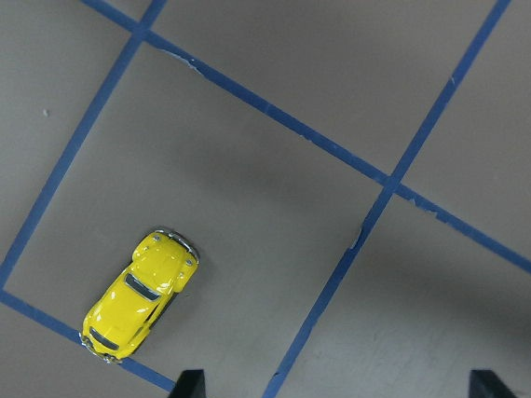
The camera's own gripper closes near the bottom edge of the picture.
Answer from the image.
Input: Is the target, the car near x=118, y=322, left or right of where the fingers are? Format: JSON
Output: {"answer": "left"}
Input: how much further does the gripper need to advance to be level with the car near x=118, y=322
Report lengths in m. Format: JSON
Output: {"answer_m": 0.146}
